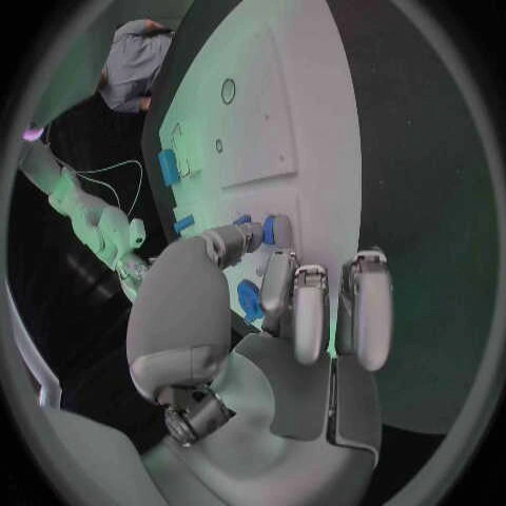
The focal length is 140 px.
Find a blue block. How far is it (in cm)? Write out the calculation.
Location: (168, 160)
Edges: (164, 149), (173, 182)
Size in the image = √((173 - 164)² + (182 - 149)²) = 34 px
Real size ≈ 5.7 cm
Distance from the camera = focal length · real size / size in the image = 140 · 5.7 / 34 = 23.5 cm
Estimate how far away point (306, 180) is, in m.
0.107
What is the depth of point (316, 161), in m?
0.095
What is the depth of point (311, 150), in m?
0.094
